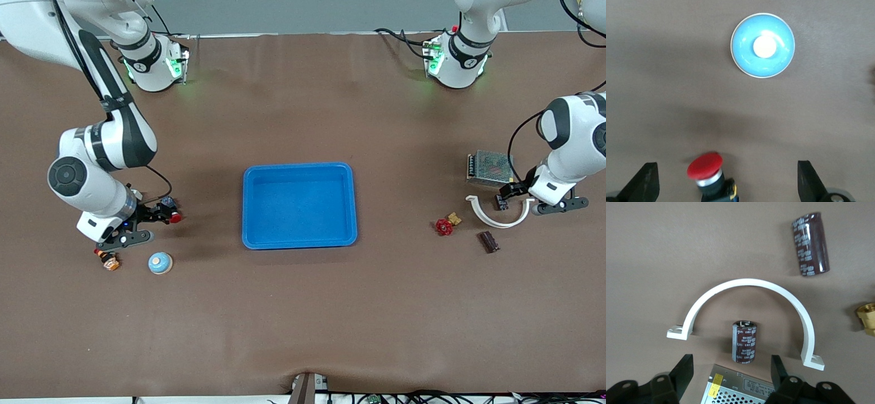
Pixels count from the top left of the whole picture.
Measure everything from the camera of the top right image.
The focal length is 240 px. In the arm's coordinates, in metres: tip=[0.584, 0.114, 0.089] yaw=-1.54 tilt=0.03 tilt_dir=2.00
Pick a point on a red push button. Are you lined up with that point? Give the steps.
Red push button: pixel (712, 183)
Where the gripper would land: (735, 123)
Error right in the picture ≈ -0.022 m
Error up in the picture ≈ -0.052 m
Picture right, in the arm's axes = (cos(yaw), sin(yaw)) = (cos(-1.54), sin(-1.54)) = (0.031, -1.000)
Picture up, in the arm's axes = (-sin(yaw), cos(yaw)) = (1.000, 0.031)
Move = error right * picture right + error up * picture up = -0.022 * (0.031, -1.000) + (-0.052) * (1.000, 0.031) = (-0.053, 0.020) m
Target = tip + move = (0.584, 0.114) + (-0.053, 0.020) = (0.531, 0.134) m
Distance to move = sqrt((-0.053)^2 + 0.020^2) = 0.057 m
Lined up (within 0.02 m)? 0.057 >= 0.02, so no
